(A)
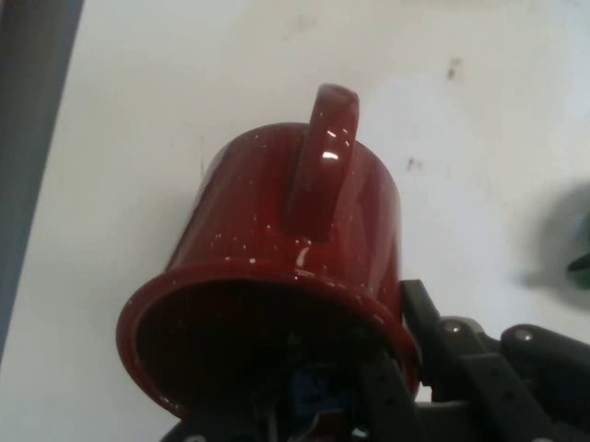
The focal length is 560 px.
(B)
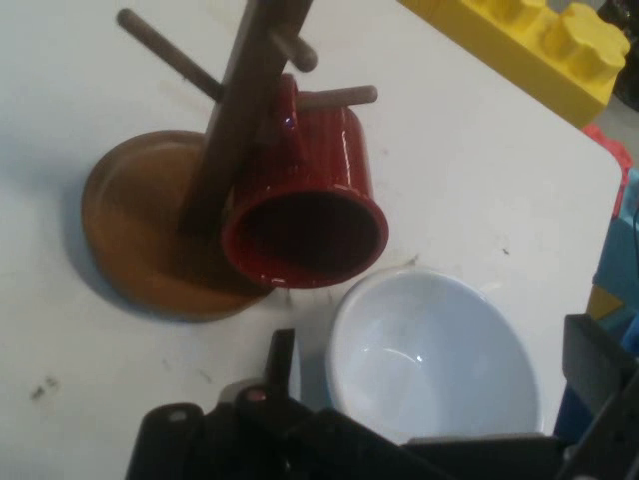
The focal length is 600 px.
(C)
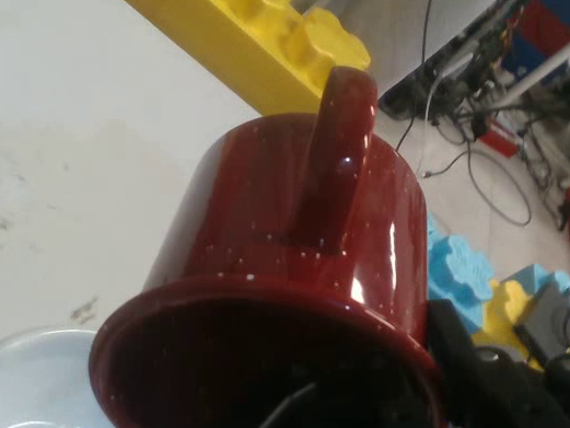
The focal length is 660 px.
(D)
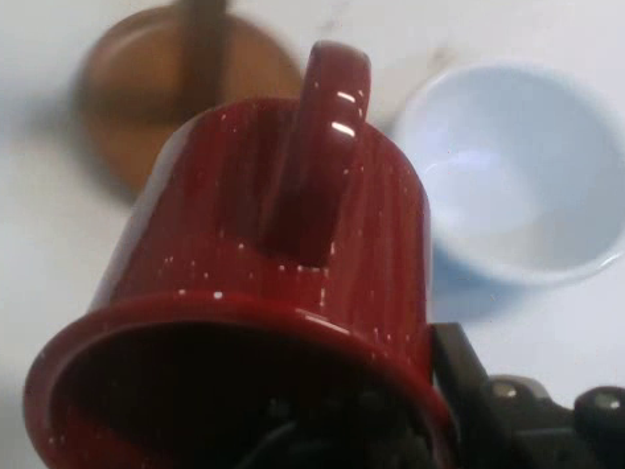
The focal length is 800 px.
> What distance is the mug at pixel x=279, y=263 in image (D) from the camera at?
About 144 mm
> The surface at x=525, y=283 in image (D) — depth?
About 436 mm
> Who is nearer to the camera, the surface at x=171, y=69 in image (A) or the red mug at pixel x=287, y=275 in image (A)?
The red mug at pixel x=287, y=275 in image (A)
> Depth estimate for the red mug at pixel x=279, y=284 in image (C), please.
About 135 mm
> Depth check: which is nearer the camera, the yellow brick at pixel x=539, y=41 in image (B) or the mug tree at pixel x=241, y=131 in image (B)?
The mug tree
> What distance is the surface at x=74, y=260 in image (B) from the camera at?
About 391 mm
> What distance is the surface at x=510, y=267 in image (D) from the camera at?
About 438 mm
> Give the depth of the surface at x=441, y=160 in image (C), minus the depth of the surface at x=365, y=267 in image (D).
2105 mm
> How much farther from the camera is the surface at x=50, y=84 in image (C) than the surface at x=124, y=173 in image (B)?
127 mm
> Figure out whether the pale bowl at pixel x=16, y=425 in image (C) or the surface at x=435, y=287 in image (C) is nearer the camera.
The pale bowl at pixel x=16, y=425 in image (C)
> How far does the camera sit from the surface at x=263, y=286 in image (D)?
About 139 mm
